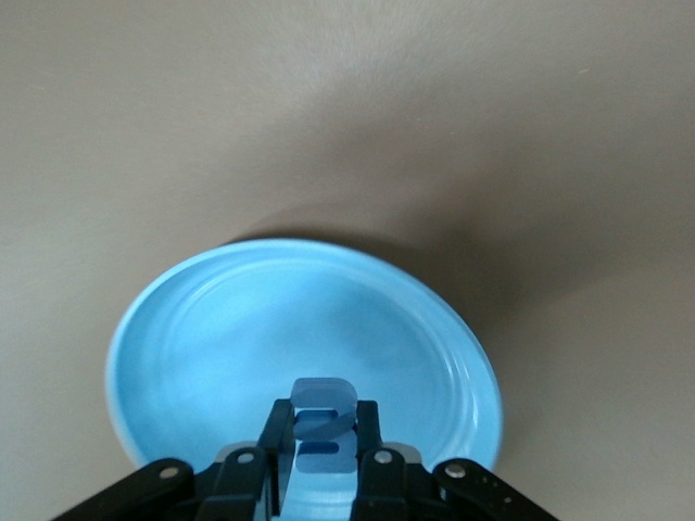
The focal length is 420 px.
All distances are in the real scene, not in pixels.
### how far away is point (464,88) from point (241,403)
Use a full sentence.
Taking depth into account, point (241,403) and point (464,88) are 0.192m apart.

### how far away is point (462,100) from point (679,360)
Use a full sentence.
Point (679,360) and point (462,100) are 0.165m apart.

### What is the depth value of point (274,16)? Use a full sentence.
Point (274,16) has a depth from the camera of 0.163m.

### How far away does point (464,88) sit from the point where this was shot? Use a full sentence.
The z-distance from the camera to point (464,88) is 0.166m.

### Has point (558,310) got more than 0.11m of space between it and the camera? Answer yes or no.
Yes

